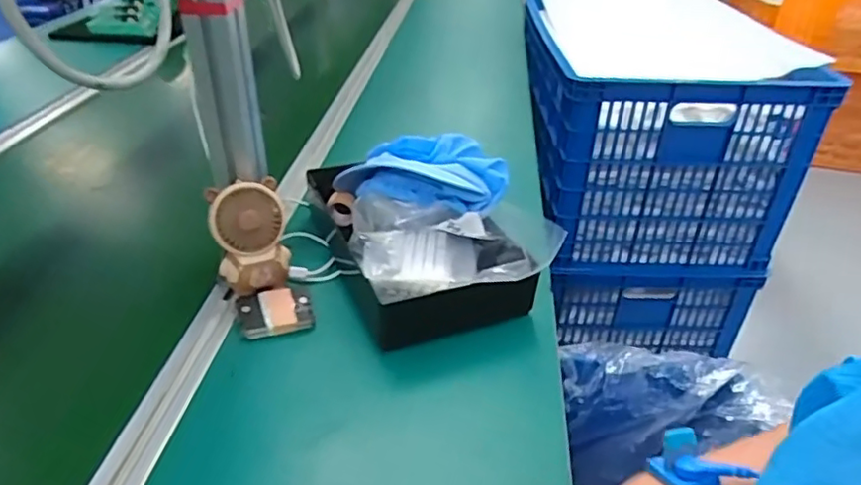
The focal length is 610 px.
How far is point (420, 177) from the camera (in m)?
0.630
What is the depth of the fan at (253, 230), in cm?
58.4
